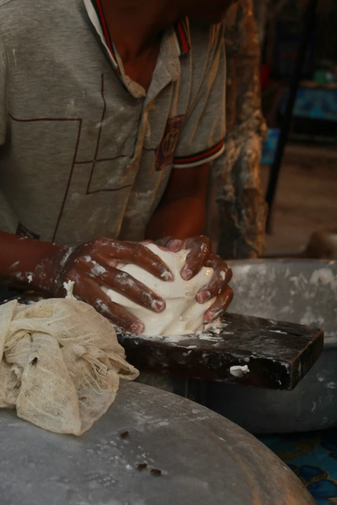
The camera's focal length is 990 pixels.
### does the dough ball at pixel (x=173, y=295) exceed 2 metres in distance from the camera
Nope

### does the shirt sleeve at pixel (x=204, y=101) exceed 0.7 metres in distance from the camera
Yep

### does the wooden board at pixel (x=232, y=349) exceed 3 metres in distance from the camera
Nope

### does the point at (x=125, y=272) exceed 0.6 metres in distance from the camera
Yep

